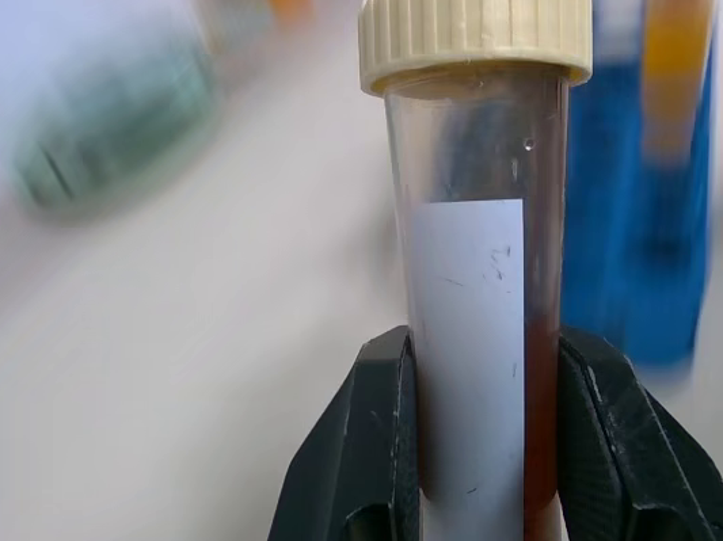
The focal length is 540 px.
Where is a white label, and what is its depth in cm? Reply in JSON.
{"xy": [467, 244], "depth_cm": 7.2}
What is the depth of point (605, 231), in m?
0.216
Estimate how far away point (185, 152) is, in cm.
42.7
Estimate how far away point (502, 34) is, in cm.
6.5
